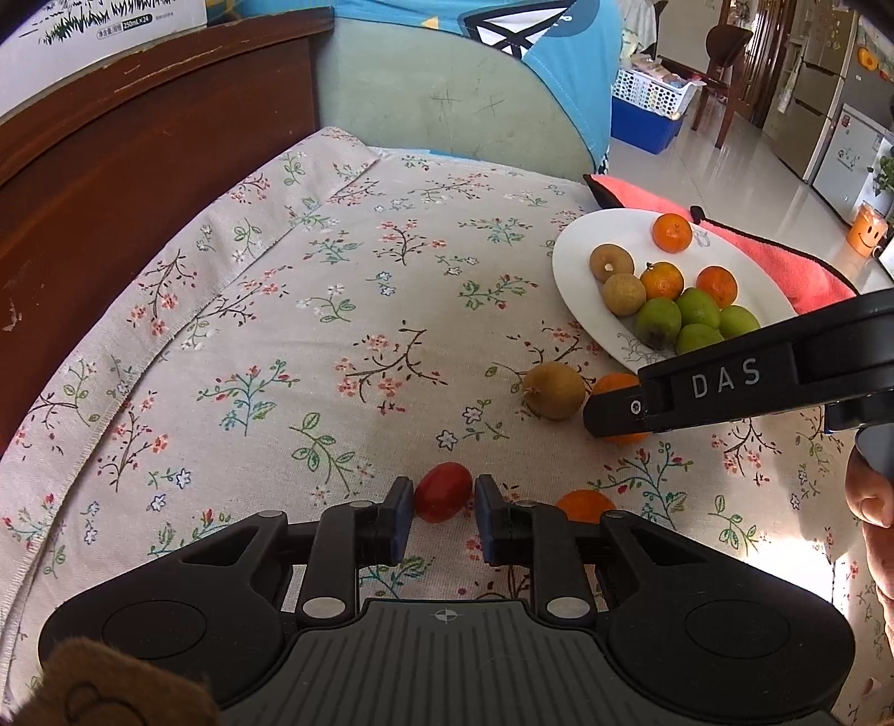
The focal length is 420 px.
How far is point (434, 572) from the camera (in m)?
0.152
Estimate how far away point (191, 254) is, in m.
0.228
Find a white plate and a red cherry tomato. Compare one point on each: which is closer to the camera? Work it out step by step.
White plate: pixel (625, 228), depth ≈ 29.4 cm
Red cherry tomato: pixel (445, 490), depth ≈ 15.1 cm
Compare the depths: 15.1 < 29.4
Answer: red cherry tomato
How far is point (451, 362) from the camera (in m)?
0.215
